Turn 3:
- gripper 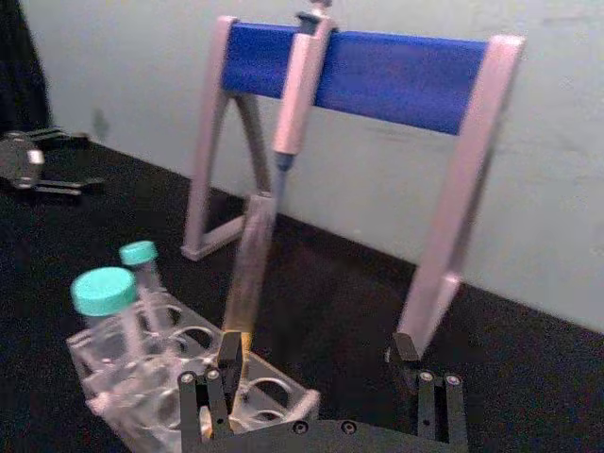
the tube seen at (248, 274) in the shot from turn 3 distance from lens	23.0 cm
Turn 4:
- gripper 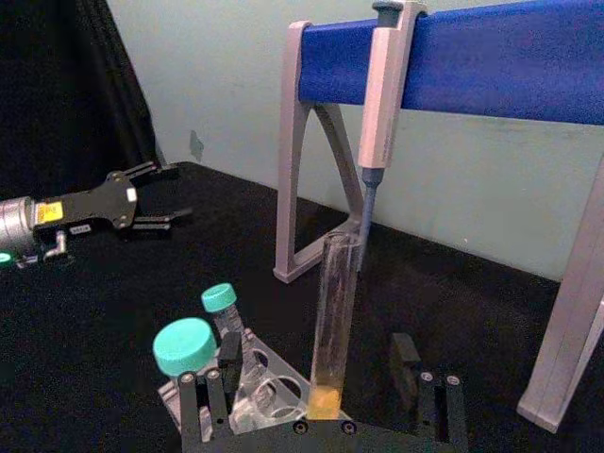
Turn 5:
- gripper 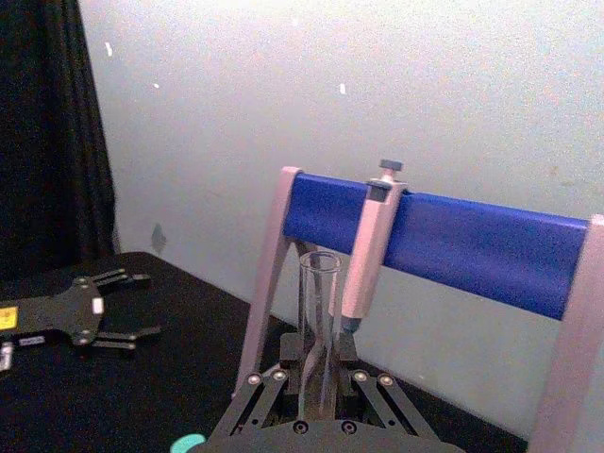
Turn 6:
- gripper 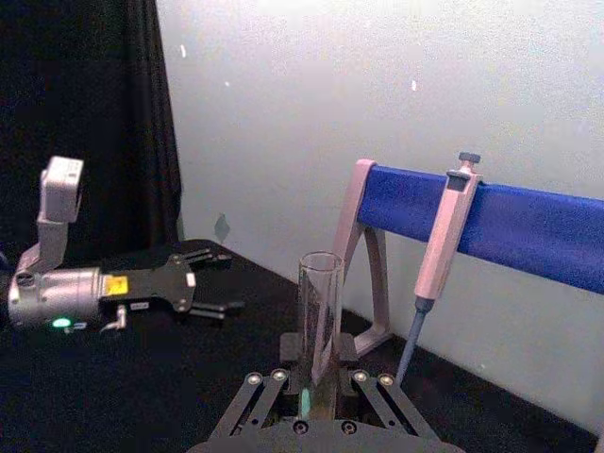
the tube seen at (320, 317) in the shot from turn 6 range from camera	13.3 cm
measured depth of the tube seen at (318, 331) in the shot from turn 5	13.6 cm
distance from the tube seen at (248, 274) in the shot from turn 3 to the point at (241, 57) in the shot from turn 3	26.1 cm
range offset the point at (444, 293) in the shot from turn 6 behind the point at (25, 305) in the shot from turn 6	15.3 cm
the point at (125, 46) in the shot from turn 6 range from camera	91.2 cm
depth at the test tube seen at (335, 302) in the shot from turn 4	18.3 cm
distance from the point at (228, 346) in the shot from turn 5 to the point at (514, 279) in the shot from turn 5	40.5 cm
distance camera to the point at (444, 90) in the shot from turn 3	28.4 cm
